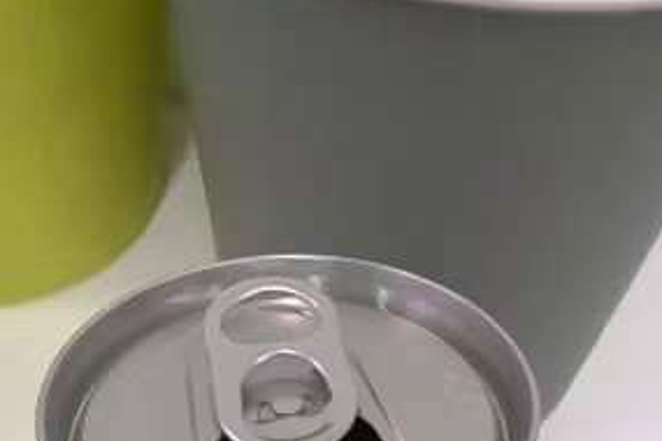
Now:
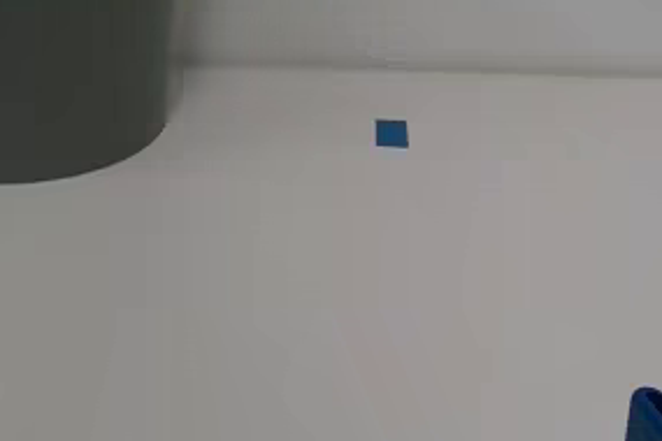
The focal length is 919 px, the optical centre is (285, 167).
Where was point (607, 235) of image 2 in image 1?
out of view
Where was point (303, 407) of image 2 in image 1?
out of view
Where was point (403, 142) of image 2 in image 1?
out of view
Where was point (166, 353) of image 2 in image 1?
out of view
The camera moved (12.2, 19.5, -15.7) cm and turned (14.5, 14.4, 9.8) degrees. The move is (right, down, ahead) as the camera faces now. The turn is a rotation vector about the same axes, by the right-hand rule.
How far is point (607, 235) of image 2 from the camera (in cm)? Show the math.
Same point in image 1: out of view, so can't triangulate
Estimated depth ≈ 44.3 cm
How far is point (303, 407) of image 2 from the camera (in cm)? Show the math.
Same point in image 1: out of view, so can't triangulate
Estimated depth ≈ 32.9 cm
